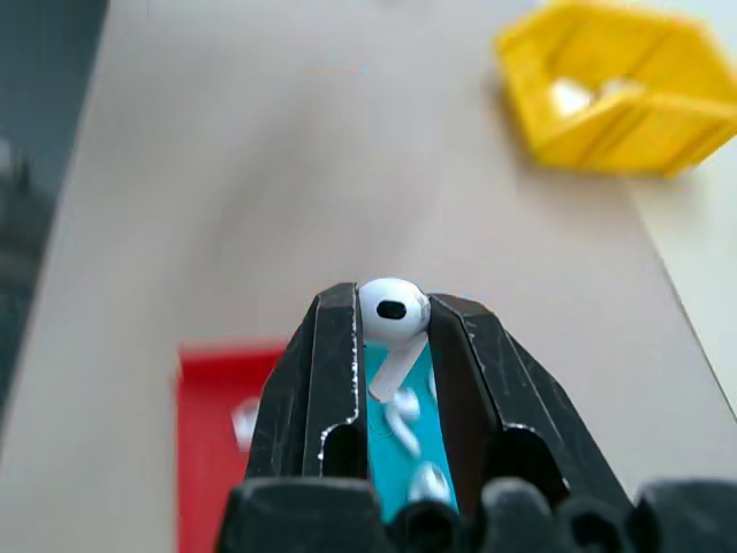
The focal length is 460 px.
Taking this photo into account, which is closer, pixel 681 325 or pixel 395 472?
pixel 395 472

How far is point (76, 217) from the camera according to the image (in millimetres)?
228

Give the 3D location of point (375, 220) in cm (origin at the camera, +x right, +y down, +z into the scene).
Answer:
(0.8, -3.4, 27.8)

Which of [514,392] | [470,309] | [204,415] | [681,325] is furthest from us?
[681,325]

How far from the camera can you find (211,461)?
0.189m

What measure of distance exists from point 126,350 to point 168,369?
0.068ft

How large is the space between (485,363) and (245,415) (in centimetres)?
15.7

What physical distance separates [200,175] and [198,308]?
84 millimetres

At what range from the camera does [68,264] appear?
215 millimetres

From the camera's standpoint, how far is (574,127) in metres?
0.305

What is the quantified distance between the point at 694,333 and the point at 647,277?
47 mm

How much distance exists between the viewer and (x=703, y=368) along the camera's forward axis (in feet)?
0.957

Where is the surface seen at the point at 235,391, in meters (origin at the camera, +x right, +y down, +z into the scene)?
(-0.057, 0.052, 0.205)

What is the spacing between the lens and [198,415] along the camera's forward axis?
197mm

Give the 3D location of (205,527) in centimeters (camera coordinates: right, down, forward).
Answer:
(-6.2, 10.0, 17.8)

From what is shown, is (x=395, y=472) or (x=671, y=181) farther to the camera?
(x=671, y=181)

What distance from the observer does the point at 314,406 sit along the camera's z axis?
6.0cm

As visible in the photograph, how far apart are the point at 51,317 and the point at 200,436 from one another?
8.7cm

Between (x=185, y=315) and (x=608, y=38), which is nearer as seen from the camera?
(x=185, y=315)

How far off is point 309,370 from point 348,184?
0.231m

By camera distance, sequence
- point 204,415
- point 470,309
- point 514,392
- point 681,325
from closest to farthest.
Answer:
point 514,392 < point 470,309 < point 204,415 < point 681,325

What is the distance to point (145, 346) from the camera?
20.6 cm

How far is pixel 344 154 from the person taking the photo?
0.299 meters
